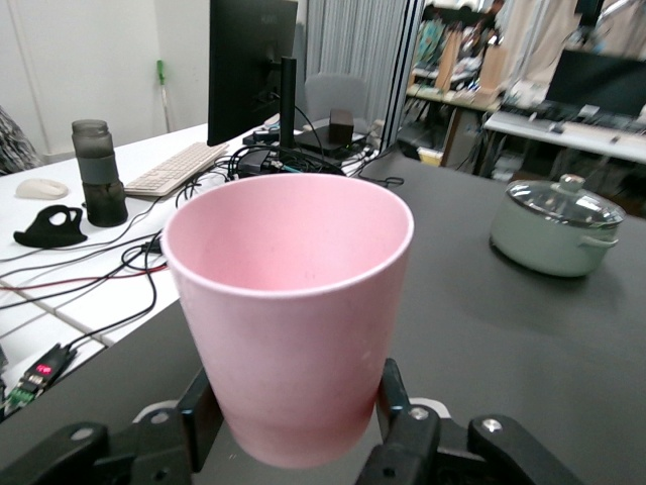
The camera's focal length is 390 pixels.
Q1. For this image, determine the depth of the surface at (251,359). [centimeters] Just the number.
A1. 9.2

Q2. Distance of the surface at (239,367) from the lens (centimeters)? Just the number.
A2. 9.5

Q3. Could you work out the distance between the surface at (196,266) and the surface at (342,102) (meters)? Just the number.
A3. 2.323

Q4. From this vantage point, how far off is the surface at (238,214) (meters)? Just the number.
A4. 0.137

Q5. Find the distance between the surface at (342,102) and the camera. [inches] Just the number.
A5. 89.7

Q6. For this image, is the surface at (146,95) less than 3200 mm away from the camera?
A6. Yes.

